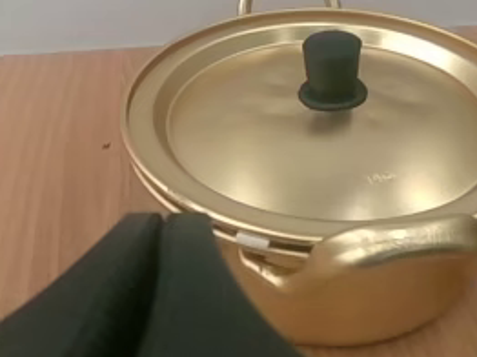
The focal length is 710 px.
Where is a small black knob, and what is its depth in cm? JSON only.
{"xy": [332, 88], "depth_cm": 28.0}
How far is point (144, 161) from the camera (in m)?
0.262
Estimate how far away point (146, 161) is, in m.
0.262
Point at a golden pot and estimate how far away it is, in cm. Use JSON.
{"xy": [355, 148], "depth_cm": 26.4}
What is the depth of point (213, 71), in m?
0.325
